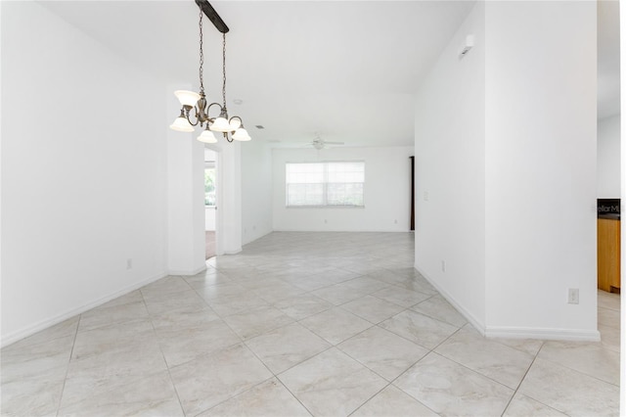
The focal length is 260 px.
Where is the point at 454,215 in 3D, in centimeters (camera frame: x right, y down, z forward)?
(141, 7, 256)

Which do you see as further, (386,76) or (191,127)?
(386,76)

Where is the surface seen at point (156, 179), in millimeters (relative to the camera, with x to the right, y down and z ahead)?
(-2098, -388, 3447)

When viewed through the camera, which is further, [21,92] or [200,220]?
[200,220]

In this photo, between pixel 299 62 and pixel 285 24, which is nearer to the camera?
pixel 285 24

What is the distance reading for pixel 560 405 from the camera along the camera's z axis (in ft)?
4.34

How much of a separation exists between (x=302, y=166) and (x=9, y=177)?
6.84 metres

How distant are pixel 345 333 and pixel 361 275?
1.65 meters

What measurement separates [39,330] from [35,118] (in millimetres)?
1753

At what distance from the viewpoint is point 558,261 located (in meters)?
1.94

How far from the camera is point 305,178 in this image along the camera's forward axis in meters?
8.44

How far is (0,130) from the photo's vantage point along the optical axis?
1.91 metres

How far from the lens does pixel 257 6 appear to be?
213cm

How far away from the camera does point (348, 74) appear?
3.27 meters

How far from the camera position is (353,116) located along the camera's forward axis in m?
5.12

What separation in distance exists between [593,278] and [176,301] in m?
3.69

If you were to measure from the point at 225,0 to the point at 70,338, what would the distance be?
9.68ft

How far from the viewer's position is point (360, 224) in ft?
27.2

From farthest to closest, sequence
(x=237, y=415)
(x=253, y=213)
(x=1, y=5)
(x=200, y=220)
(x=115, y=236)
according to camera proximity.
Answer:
(x=253, y=213) → (x=200, y=220) → (x=115, y=236) → (x=1, y=5) → (x=237, y=415)

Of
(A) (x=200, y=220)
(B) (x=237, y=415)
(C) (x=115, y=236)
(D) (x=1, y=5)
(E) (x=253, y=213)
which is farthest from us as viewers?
(E) (x=253, y=213)

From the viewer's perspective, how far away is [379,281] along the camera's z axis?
341 centimetres

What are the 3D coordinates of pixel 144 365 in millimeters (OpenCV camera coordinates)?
(-1104, 1027, 1677)

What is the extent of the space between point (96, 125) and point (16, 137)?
712mm
